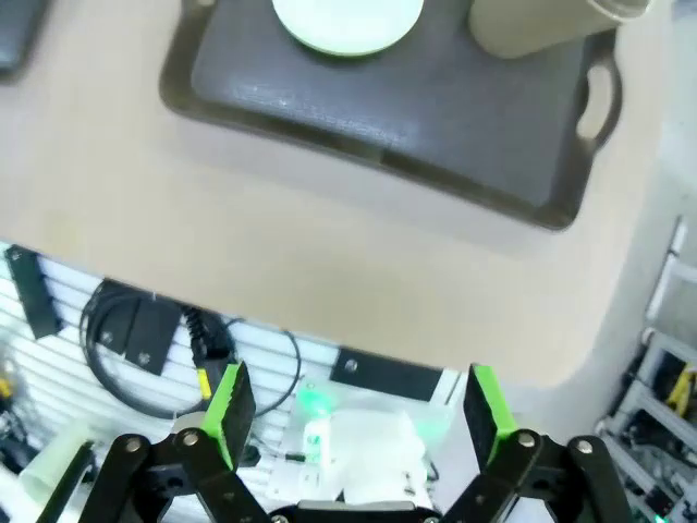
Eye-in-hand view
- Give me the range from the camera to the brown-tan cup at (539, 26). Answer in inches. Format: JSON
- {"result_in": 8.6}
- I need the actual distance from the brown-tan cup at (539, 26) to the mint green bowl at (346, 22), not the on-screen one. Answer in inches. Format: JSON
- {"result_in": 5.5}
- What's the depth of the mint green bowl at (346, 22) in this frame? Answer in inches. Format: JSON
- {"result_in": 9.8}
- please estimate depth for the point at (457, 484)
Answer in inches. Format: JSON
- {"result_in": 60.1}
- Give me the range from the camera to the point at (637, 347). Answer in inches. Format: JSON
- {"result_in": 58.9}
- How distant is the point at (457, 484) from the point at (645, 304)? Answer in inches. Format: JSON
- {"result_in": 45.9}
